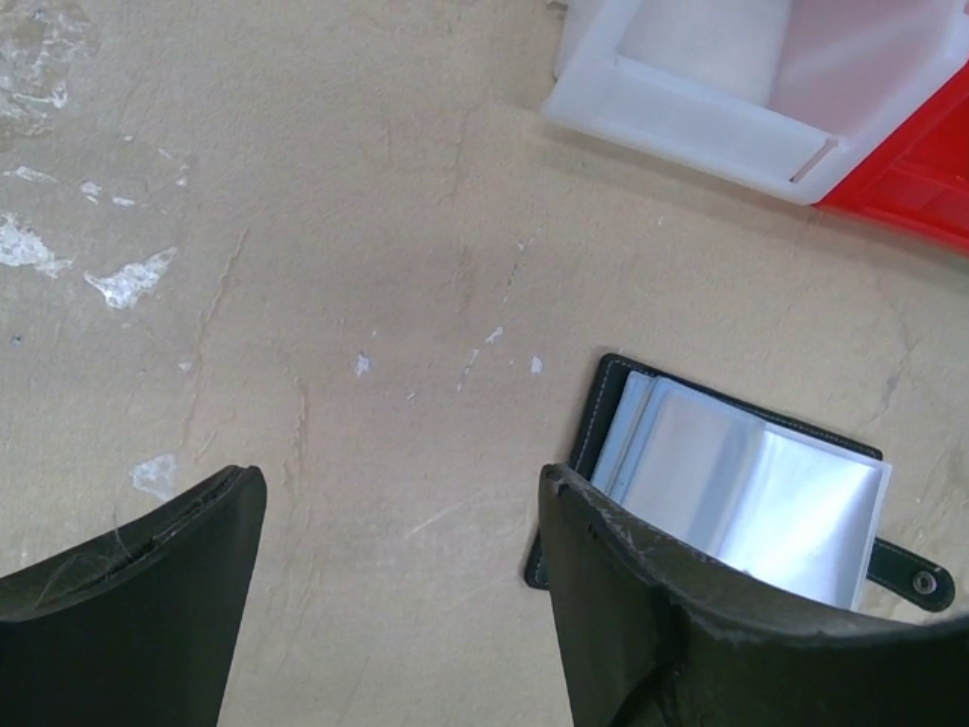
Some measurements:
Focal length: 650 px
**What forward distance along the gripper's pointing direction separates the fingertips from the black card holder at pixel (906, 574)? Answer in centimetres. Digits only.**
5.2

**Which way should I jog the tool to line it up with the black card holder at pixel (906, 574), left or right?**
right

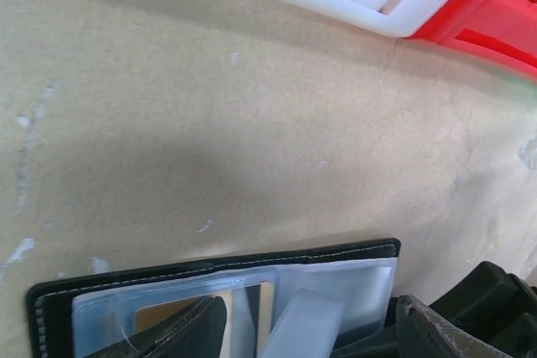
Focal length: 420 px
**Which way should I jog the tool to line it up with the black card holder at pixel (49, 297), left or right?**
left

